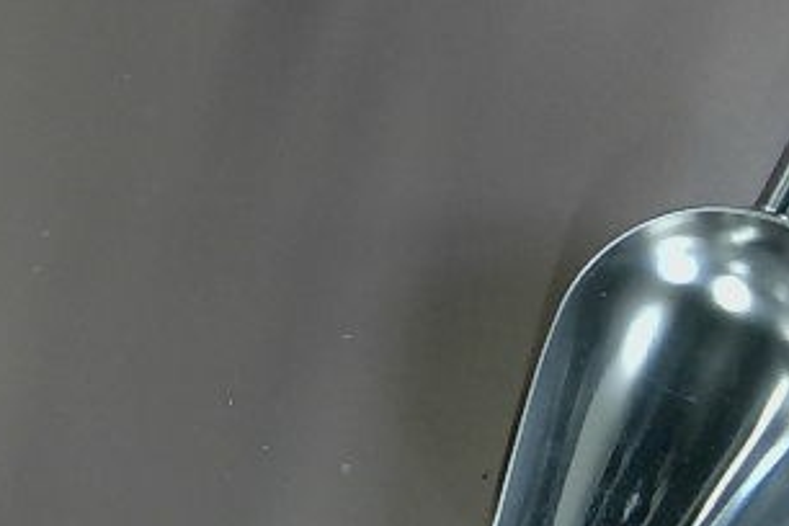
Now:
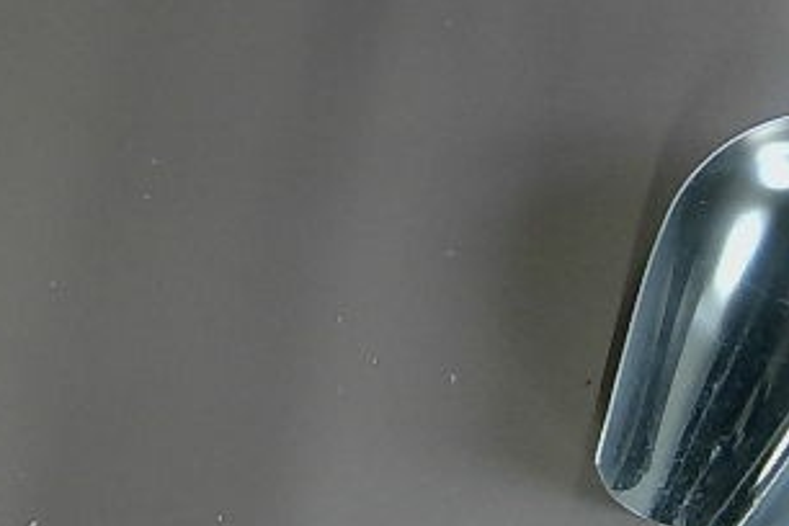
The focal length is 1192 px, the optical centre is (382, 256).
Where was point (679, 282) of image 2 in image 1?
[575, 375]
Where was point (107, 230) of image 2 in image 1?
out of view
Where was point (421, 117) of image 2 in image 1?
[322, 196]
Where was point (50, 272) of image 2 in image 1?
out of view
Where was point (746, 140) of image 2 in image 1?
[643, 233]
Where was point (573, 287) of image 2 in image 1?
[473, 376]
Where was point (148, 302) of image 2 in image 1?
[34, 378]
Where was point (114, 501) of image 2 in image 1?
out of view
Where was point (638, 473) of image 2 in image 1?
out of view
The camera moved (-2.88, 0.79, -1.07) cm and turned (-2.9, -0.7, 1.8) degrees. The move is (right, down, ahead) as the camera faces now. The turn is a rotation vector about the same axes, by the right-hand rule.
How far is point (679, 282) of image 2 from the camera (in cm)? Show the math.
Same point in image 1: (575, 375)
Lens distortion: small
With the camera's turn undone = (575, 375) rotated by (2.9, 0.7, -1.8) degrees = (592, 308)
Shift in x = 592 − 679 = -87 px
Pixels from centre = 592 − 382 = 210 px
Depth = (focal length × move right − pixels from centre × move ahead) ÷ shift = (1192 × (-2.88) − 210 × (-1.07)) ÷ (-87) = (-3432.96 − (-224.7)) ÷ (-87) = -3208.26 ÷ (-87) = 36.9 cm
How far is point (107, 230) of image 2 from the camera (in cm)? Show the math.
Same point in image 1: out of view, so can't triangulate
Depth ≈ 40.8 cm
